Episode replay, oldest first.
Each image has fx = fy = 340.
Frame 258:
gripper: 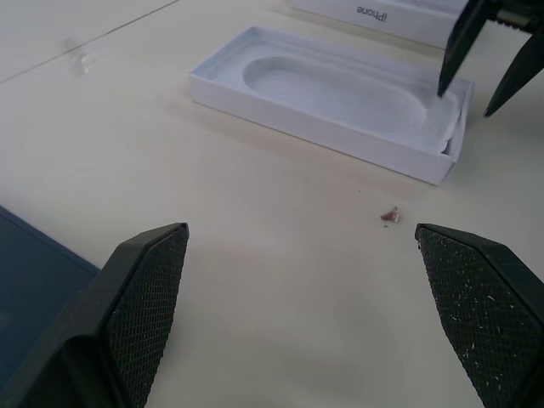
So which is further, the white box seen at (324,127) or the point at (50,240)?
the white box seen at (324,127)
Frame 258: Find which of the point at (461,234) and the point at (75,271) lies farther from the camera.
the point at (75,271)
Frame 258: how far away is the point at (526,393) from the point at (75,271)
15.3 cm
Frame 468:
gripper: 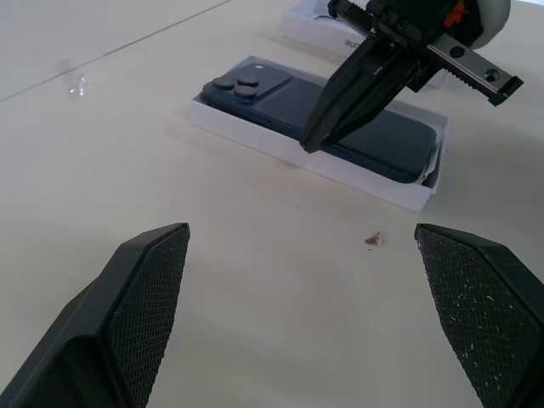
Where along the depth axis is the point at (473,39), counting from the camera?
16.5 cm
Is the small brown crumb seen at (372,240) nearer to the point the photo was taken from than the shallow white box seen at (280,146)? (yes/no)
yes
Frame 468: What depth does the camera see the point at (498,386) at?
6.5 cm
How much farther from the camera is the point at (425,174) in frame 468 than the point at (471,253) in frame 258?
12.8 cm
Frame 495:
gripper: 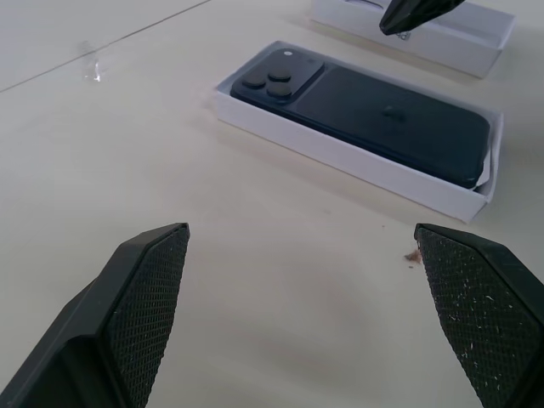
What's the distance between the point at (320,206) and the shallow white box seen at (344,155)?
3.6 cm
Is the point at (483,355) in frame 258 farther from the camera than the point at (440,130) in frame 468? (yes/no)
no
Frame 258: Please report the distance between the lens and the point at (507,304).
6.4 cm
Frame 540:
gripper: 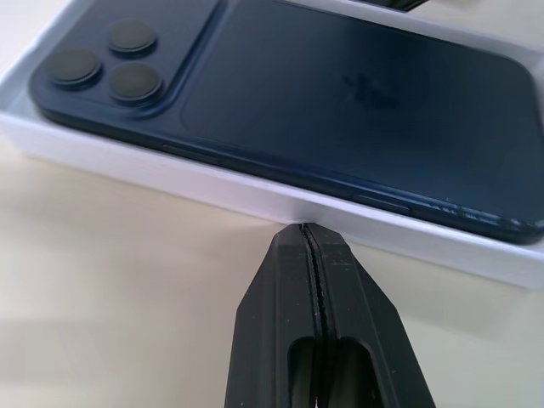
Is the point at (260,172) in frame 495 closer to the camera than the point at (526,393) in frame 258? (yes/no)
no
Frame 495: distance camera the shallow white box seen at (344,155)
20.2 cm
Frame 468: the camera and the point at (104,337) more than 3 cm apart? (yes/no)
yes
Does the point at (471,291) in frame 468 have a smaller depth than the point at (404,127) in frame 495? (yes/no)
yes
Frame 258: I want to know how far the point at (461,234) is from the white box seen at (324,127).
13.2 cm
